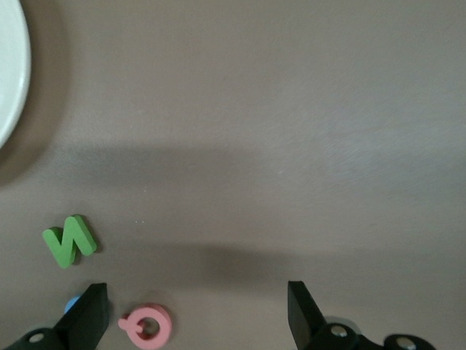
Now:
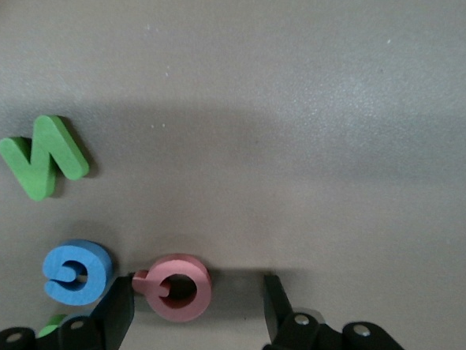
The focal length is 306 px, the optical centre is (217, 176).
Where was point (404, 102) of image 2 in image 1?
[292, 208]
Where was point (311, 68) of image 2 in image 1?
[233, 188]
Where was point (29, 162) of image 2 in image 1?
[60, 244]
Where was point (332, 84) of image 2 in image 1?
[246, 198]
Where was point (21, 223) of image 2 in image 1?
[53, 281]
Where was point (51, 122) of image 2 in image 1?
[75, 220]
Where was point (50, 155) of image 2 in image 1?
[73, 240]
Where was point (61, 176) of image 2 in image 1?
[79, 252]
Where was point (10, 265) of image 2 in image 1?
[44, 308]
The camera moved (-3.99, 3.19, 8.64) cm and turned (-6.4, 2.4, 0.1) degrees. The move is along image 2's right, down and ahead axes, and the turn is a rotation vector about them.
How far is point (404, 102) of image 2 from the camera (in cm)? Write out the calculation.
In image 1: (292, 208)
Lens distortion: small
With the camera's turn undone = (292, 208) rotated by (6.4, -2.4, -0.1) degrees = (278, 173)
Disparity in x = 278 - 404 = -126 px
Pixels from centre = 278 - 217 = 61 px
Depth = (focal length * move right - pixels from centre * move ahead) / disparity = (306 * (-3.99) - 61 * 8.64) / (-126) = (-1220.94 - 527.04) / (-126) = -1747.98 / (-126) = 13.9 cm
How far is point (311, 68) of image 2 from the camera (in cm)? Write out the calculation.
In image 1: (233, 188)
Lens distortion: small
With the camera's turn undone = (233, 188) rotated by (6.4, -2.4, -0.1) degrees = (220, 154)
Disparity in x = 220 - 311 = -91 px
Pixels from centre = 220 - 217 = 3 px
Depth = (focal length * move right - pixels from centre * move ahead) / disparity = (306 * (-3.99) - 3 * 8.64) / (-91) = (-1220.94 - 25.92) / (-91) = -1246.86 / (-91) = 13.7 cm
